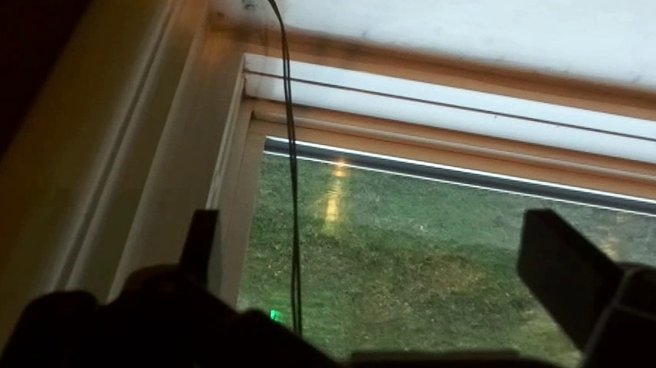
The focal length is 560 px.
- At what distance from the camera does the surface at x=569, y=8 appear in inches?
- 15.1in.
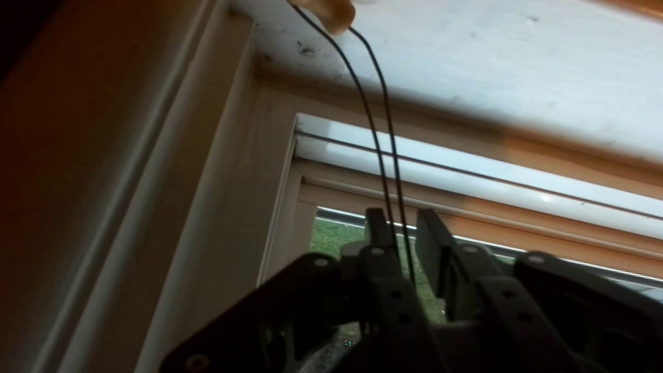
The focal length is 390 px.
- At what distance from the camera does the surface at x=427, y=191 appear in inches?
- 10.4in.
